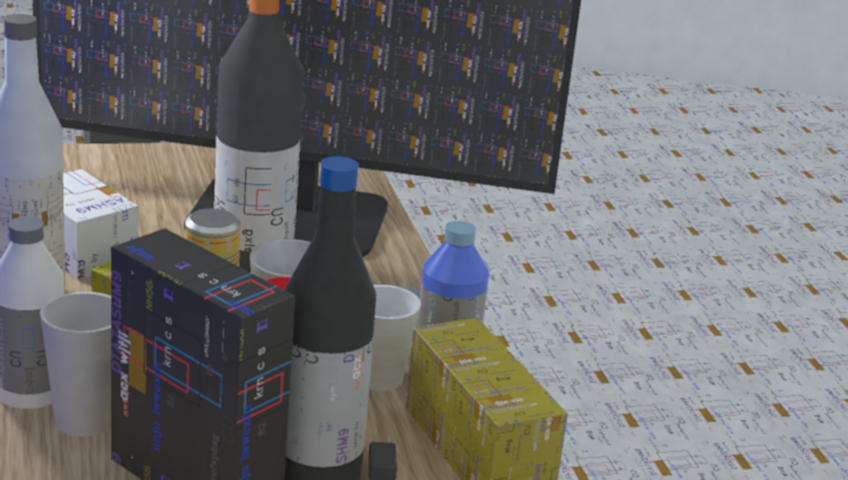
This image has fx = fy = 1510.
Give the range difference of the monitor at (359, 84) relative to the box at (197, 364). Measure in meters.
Roughly 0.51 m.
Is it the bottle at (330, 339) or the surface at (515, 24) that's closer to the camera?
The bottle at (330, 339).
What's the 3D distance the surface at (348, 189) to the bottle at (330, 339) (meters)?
Roughly 0.12 m.
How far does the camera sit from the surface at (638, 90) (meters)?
Roughly 4.81 m.
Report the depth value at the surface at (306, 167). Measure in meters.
Roughly 1.78 m.
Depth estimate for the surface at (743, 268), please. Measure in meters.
Roughly 3.70 m.
